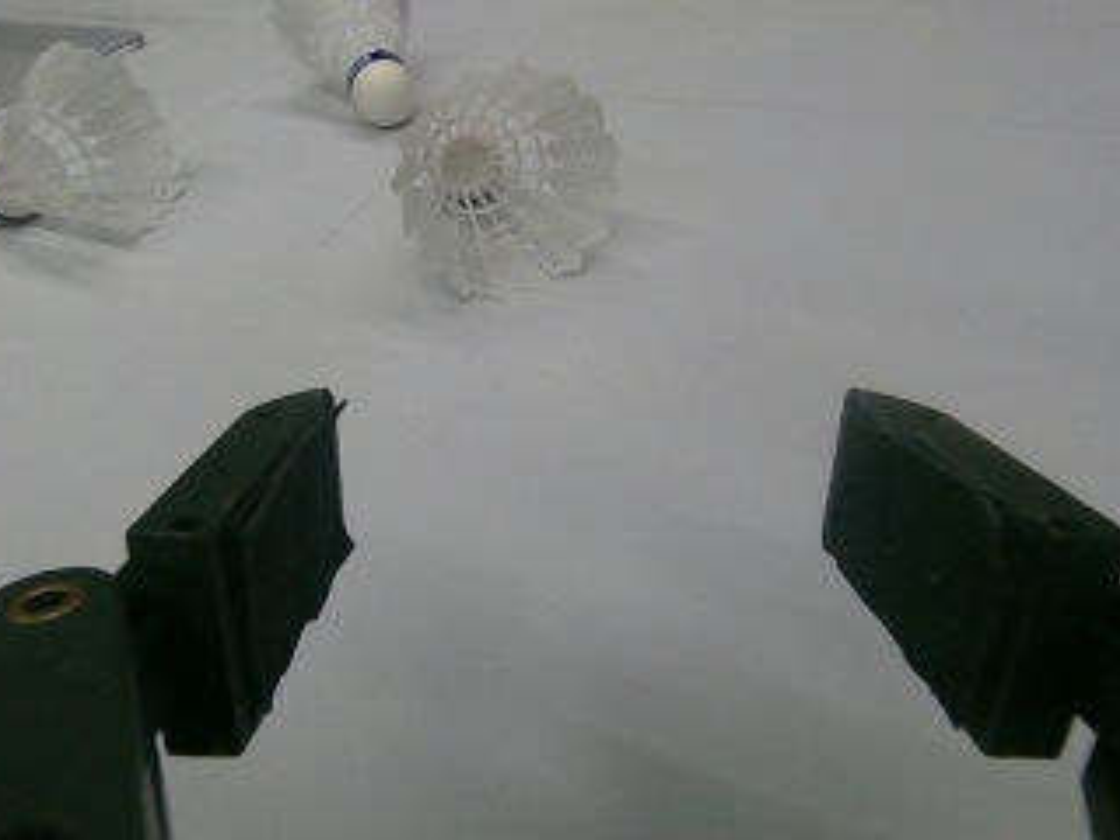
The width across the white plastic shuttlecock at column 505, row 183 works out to 2.5 inches.
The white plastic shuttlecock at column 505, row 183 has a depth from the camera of 8.9 inches.
